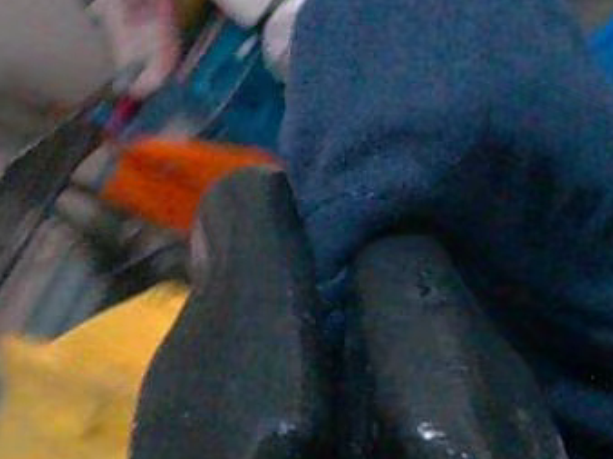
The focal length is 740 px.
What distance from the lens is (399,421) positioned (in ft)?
0.205

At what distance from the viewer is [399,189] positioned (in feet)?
0.252

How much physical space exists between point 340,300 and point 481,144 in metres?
0.023

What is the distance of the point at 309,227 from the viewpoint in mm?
78

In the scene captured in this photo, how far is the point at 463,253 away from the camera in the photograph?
0.085m

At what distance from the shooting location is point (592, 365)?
99 mm

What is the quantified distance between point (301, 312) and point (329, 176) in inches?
0.70

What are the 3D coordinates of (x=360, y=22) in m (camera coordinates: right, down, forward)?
(0.006, -0.024, 0.084)

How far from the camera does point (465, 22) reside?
0.085 metres

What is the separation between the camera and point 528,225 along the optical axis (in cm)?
8.8

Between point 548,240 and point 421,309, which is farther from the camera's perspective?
point 548,240

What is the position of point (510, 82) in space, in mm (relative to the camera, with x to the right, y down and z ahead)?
(23, -16, 83)

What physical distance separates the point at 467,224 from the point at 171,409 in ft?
0.127

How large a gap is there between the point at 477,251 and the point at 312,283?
2.4 centimetres

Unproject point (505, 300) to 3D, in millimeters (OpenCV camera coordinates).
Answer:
(24, 9, 93)

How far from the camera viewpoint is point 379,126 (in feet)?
0.257

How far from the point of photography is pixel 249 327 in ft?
0.215

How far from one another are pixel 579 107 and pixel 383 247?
3.2 centimetres

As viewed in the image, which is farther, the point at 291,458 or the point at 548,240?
the point at 548,240

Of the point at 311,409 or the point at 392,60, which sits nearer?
the point at 311,409
